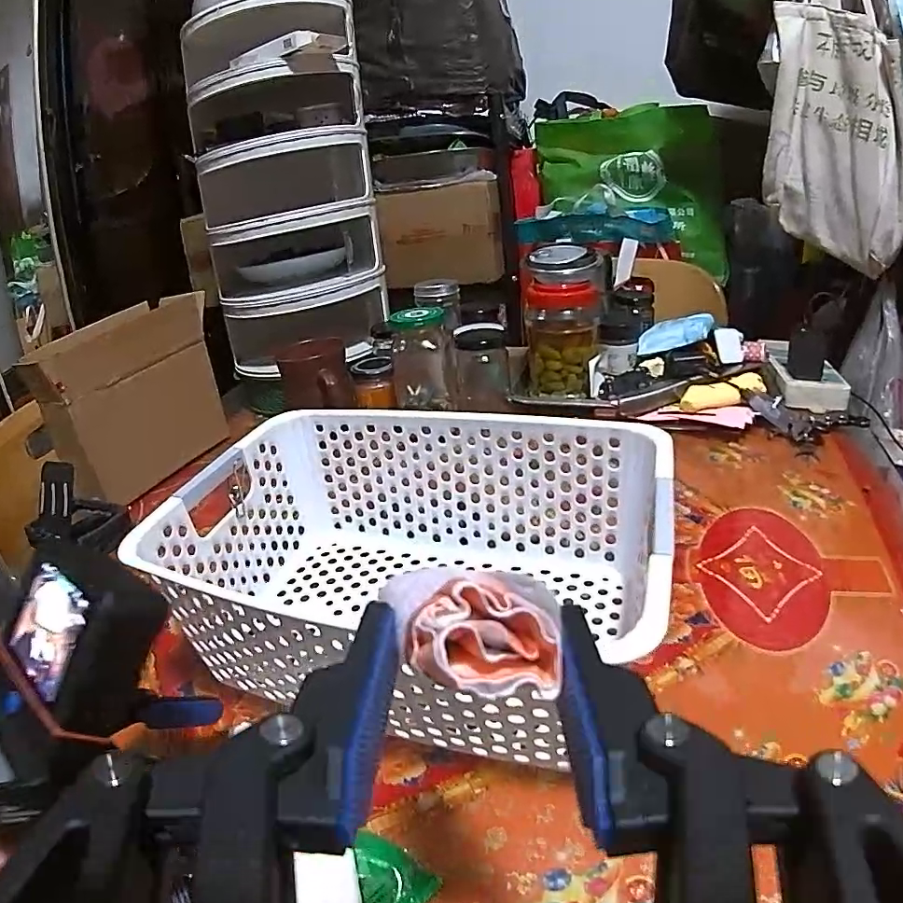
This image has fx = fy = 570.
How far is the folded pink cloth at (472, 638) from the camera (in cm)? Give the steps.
Real span ≈ 2.6 cm
Endpoints: (467, 692), (480, 571)
Apparent span = √((480 - 467)² + (692 - 571)²) = 122 px
Distance from the camera = focal length · real span / apparent span = 570 · 2.6 / 122 = 12.1 cm
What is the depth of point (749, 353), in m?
0.687
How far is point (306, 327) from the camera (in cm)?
70.8
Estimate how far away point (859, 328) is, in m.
0.741
